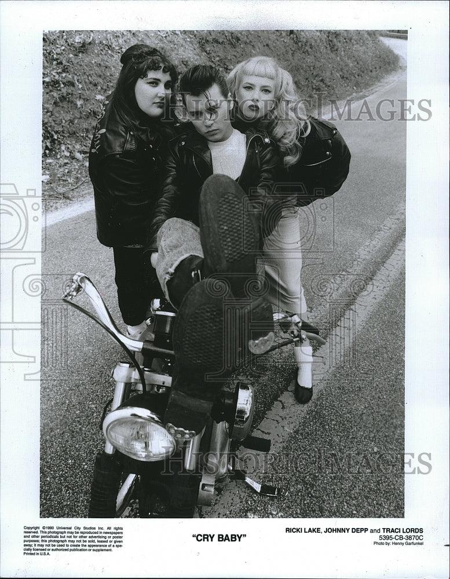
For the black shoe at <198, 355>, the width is 13 centimetres.
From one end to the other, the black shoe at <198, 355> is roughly 34 centimetres.
